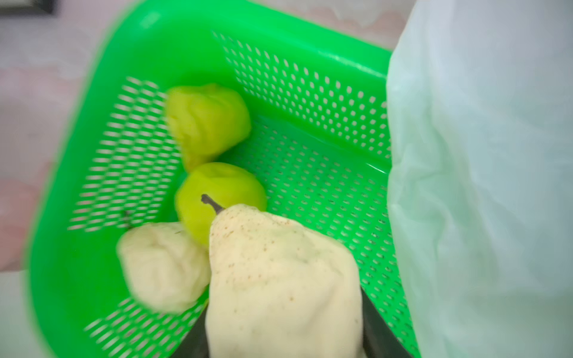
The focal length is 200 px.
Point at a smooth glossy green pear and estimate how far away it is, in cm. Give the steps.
Pixel: (217, 192)
Opposite edges: (181, 221), (252, 174)
Size in pixels = √((252 - 181)² + (221 - 174)²) = 85 px
Real size ≈ 6.5 cm
Depth = focal length × real size / size in pixels = 200 × 6.5 / 85 = 15.3 cm
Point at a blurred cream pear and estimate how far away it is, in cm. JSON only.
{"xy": [161, 267], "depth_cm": 16.4}
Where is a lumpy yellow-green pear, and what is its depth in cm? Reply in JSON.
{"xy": [208, 120], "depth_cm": 15.8}
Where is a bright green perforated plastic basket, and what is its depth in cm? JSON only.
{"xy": [310, 78], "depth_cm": 13.1}
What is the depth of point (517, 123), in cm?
7.2
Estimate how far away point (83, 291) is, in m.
0.169
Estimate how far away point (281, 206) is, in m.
0.204
